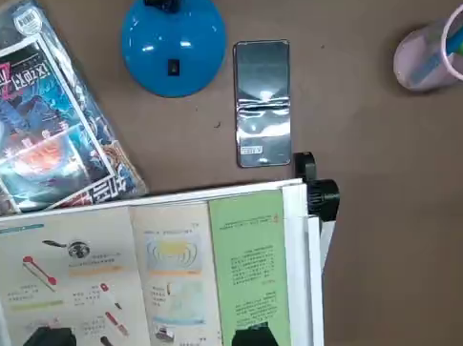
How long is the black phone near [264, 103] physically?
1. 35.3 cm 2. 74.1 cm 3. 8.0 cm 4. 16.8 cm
4
